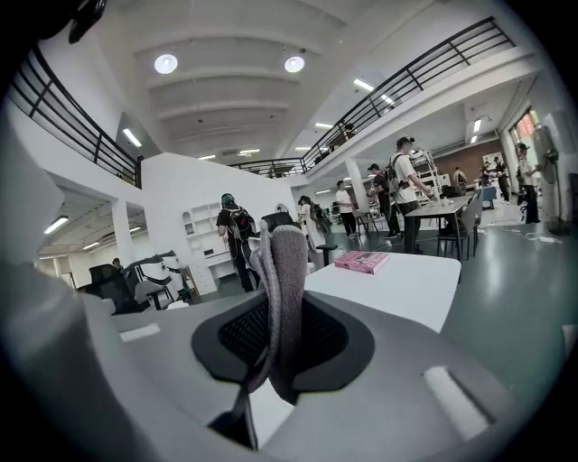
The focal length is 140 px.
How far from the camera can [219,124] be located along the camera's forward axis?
5.045 m

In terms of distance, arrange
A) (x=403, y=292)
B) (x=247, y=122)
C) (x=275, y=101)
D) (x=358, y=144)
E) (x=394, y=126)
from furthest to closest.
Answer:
(x=247, y=122)
(x=275, y=101)
(x=358, y=144)
(x=394, y=126)
(x=403, y=292)

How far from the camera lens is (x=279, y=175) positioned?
5918 millimetres

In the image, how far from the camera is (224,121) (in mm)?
4989

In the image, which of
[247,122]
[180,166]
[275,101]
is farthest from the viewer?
[247,122]

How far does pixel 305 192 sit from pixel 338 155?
9.526ft

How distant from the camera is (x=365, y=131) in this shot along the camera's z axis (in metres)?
2.866

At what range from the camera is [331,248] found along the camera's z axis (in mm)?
1112

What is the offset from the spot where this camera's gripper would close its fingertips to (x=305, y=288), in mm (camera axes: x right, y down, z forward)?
(87, 228, 469)

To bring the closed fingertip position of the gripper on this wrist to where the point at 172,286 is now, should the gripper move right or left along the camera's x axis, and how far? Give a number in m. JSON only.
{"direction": "left", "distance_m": 2.017}

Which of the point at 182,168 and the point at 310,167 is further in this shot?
the point at 310,167

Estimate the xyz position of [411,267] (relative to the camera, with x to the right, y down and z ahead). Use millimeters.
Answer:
(499, 170, 427)

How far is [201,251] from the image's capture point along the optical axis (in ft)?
9.414

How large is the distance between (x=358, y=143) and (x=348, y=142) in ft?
1.031

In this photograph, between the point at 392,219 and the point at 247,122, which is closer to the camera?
the point at 392,219

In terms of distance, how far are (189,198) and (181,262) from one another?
1.503 metres

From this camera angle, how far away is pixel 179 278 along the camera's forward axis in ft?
7.506

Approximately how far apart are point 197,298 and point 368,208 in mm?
4778

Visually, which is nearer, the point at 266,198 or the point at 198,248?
the point at 198,248

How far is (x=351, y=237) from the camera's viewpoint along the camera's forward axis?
373.3 centimetres

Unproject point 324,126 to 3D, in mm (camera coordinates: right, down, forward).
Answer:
(1996, -5357, 6328)

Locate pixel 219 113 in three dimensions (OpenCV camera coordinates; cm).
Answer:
(-287.7, -476.8, 445.9)

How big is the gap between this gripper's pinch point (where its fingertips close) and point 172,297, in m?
2.317

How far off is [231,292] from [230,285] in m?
0.388

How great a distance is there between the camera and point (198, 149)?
600.1 centimetres

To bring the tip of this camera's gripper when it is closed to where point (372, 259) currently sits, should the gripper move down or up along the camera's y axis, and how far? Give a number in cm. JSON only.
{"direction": "down", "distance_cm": 10.6}

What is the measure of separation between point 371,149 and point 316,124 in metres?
4.218
